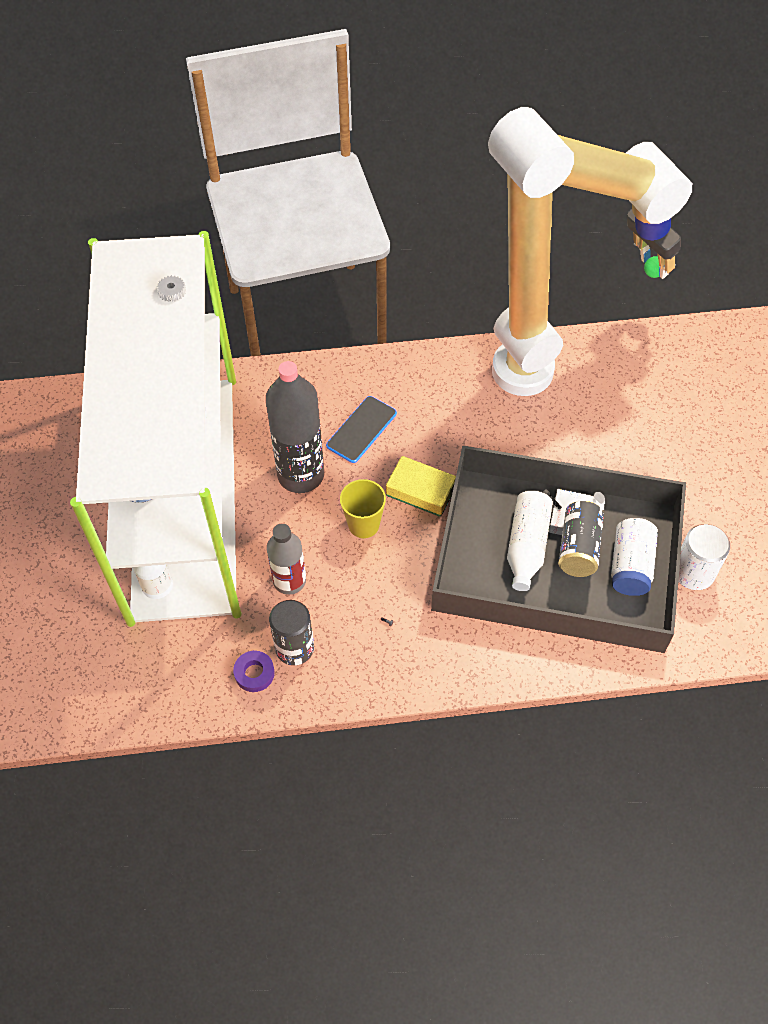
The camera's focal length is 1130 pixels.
The z-distance from the camera to the phone at (361, 429) is 7.0 ft.
The distance between the lens and the gear at (171, 288) is 5.9 ft.
The camera is separated from the can at (581, 538) by 6.2 ft.
The depth of the spot at (181, 680) is 6.2 ft.
The spot at (625, 515) appears at a camera distance of 6.7 ft.
